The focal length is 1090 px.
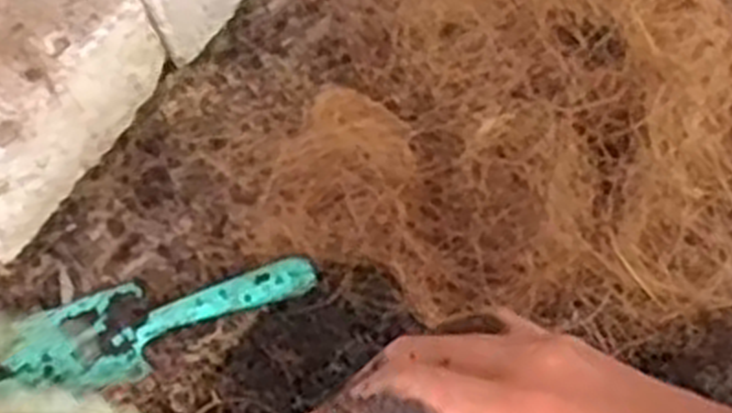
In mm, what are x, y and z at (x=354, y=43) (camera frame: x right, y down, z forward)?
(-9, -128, 855)

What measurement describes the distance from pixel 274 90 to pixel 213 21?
82mm

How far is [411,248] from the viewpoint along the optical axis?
2.446 feet

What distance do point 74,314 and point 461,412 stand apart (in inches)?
20.80

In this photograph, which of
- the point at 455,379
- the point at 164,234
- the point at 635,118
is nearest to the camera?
the point at 455,379

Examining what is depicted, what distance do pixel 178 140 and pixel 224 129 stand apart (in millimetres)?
37

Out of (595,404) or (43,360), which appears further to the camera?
(43,360)

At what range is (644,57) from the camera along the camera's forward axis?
2.400ft

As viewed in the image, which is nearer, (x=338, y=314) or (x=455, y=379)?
(x=455, y=379)

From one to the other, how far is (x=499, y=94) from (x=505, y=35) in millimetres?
43

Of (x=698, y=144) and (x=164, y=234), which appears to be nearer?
(x=698, y=144)

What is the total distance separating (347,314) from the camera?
30.47 inches

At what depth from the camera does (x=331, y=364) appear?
2.545 feet

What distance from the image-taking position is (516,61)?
0.765 m

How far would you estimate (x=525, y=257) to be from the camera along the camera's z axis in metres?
0.732

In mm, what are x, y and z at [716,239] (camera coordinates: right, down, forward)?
(240, 23, 731)

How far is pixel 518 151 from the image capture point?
2.400ft

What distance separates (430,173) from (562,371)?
426 mm

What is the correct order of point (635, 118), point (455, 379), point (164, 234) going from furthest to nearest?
point (164, 234) > point (635, 118) > point (455, 379)

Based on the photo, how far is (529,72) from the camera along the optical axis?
2.484 ft

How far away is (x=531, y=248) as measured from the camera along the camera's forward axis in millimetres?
729

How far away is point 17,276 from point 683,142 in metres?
0.485

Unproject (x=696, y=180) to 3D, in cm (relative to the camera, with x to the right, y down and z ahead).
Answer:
(22.7, -1.7, 73.1)
